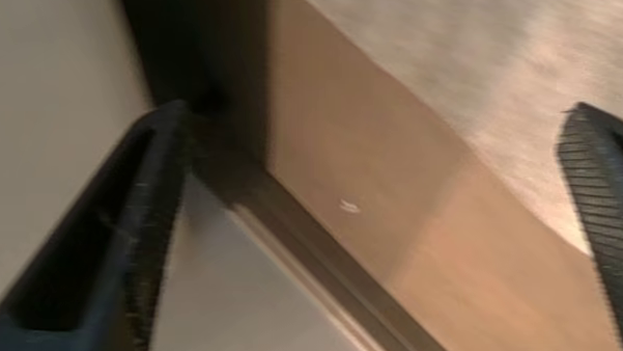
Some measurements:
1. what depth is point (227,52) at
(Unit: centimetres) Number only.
75.3
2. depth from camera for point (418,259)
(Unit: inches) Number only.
27.9
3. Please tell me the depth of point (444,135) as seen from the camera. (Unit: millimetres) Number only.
510
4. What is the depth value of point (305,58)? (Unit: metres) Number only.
0.611
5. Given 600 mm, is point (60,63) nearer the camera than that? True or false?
true
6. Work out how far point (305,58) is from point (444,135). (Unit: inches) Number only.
6.5
